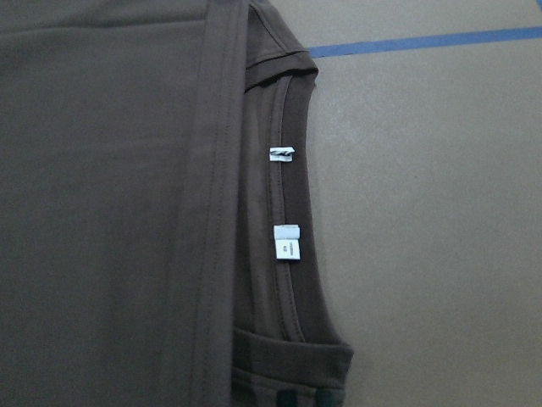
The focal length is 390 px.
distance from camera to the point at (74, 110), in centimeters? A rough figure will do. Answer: 26 cm.
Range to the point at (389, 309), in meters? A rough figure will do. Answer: 0.19 m.
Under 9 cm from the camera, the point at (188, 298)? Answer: No.
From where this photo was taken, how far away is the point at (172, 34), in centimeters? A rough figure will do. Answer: 28 cm.
